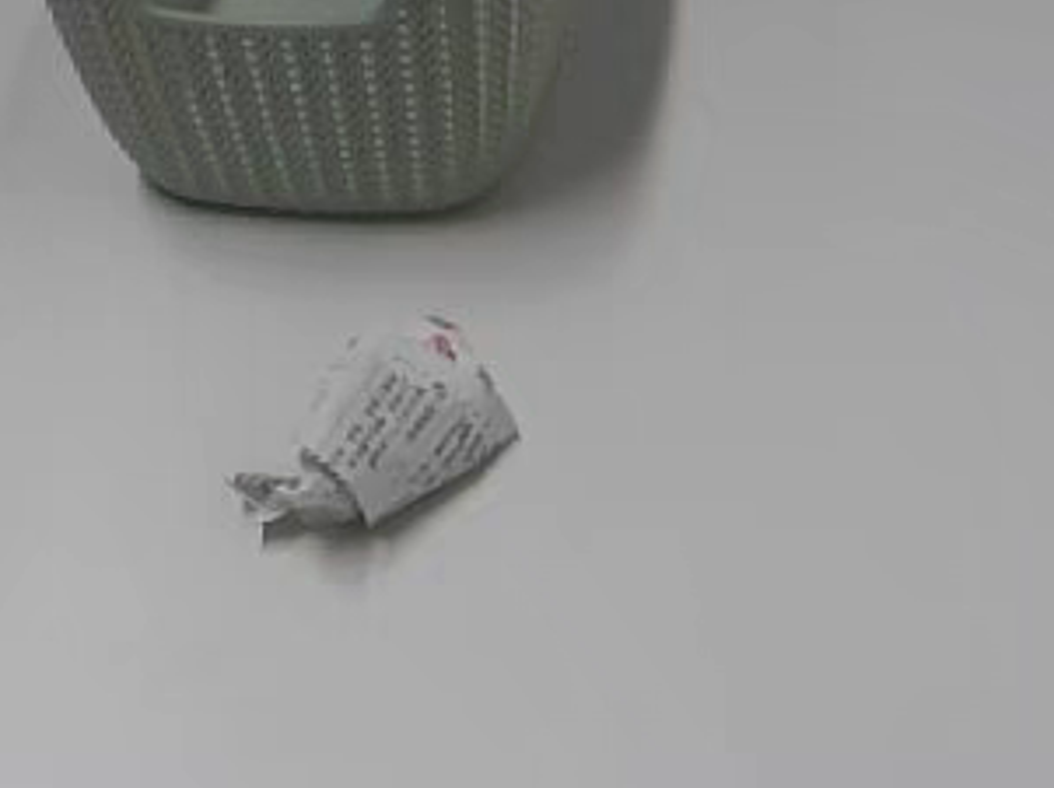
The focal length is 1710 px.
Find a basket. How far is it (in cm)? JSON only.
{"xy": [302, 33], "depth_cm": 45.5}
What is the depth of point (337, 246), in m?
0.506
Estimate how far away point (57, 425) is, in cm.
46.7
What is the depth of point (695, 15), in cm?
56.6
